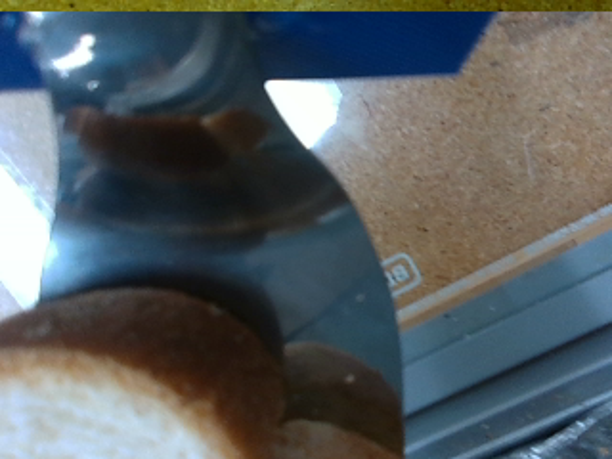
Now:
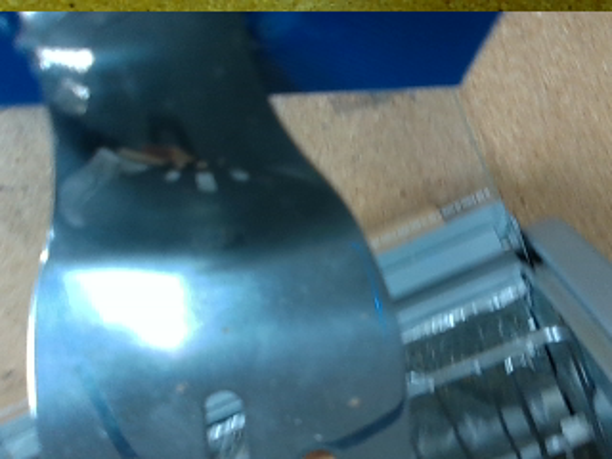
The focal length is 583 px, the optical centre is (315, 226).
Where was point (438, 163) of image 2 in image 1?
out of view
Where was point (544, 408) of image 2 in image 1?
out of view
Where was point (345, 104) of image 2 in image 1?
[523, 25]
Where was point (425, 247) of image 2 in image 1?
out of view
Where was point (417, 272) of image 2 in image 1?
out of view
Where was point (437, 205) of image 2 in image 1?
out of view
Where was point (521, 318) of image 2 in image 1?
out of view
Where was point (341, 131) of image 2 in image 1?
[520, 67]
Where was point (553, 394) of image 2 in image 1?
out of view
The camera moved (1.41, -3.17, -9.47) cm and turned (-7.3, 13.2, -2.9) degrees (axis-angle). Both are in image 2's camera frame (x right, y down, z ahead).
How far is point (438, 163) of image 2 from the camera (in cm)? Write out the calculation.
Match in image 1: out of view, so can't triangulate
Depth ≈ 32.2 cm
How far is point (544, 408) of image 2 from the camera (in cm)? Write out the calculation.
Match in image 1: out of view, so can't triangulate
Depth ≈ 30.5 cm
